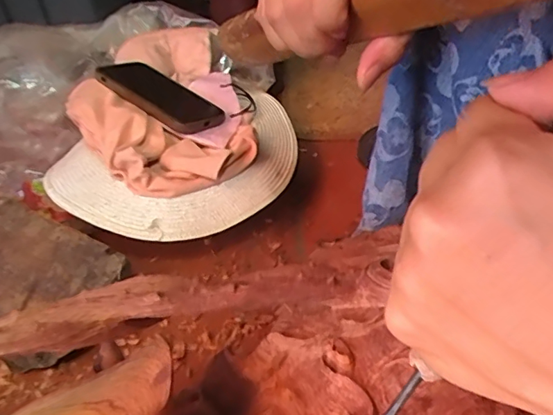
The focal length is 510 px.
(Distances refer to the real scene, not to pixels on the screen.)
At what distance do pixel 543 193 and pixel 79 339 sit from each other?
0.592 ft

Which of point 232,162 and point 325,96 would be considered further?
point 325,96

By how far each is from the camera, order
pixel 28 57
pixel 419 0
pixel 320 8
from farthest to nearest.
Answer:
pixel 28 57 > pixel 320 8 > pixel 419 0

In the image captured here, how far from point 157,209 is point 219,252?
100mm

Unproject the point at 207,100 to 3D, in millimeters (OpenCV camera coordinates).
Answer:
(-84, -131, 623)

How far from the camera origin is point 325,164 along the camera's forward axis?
0.715m

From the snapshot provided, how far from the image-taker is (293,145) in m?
0.645

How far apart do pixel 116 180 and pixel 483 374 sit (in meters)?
0.473

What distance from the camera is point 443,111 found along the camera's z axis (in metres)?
0.350

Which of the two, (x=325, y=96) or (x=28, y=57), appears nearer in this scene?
(x=28, y=57)

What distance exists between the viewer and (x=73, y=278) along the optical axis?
0.492 meters

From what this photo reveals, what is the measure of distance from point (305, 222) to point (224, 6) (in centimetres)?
35.3

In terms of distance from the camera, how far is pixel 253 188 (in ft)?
1.877

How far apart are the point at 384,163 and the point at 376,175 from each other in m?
0.012

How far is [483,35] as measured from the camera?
0.280 metres

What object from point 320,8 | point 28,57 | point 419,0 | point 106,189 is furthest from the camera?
point 28,57

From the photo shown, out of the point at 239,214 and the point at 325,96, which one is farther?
the point at 325,96

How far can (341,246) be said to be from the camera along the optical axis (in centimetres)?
30.9

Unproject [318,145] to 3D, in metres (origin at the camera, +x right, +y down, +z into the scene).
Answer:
(0.062, -0.091, 0.746)

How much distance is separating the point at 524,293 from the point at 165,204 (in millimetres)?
452

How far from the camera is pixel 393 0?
0.739 feet

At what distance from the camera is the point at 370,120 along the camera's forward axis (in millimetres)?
778

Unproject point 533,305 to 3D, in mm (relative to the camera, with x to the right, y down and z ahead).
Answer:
(65, 25, 129)
